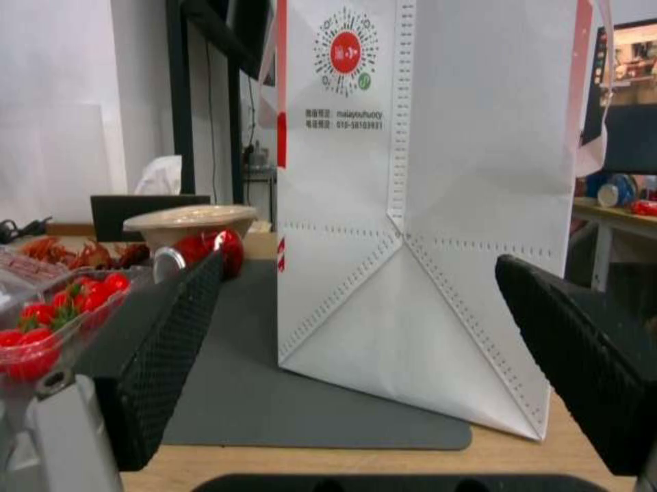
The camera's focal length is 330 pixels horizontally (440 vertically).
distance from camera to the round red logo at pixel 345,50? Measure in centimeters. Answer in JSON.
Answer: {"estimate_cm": 23.2}
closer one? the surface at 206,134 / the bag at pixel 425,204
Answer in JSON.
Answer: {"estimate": "bag at pixel 425,204"}
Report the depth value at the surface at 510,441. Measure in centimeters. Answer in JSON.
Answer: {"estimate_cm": 21.3}
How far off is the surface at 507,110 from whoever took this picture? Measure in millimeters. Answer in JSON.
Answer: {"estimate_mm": 194}
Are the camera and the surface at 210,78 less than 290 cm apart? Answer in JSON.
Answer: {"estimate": true}
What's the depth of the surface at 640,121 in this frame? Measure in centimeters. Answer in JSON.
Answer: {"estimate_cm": 101.6}
